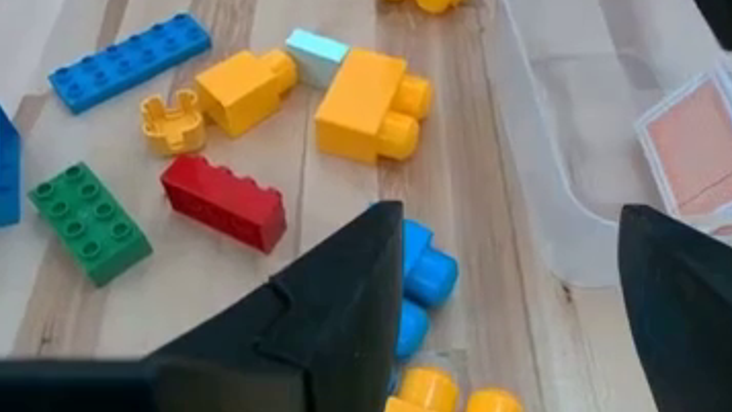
Report the depth value at the pink-backed card at (712, 146). In cm, please. Round it. Digits only.

38

Is the pink-backed card at (712, 146) sitting left or right of the fingertips?

right

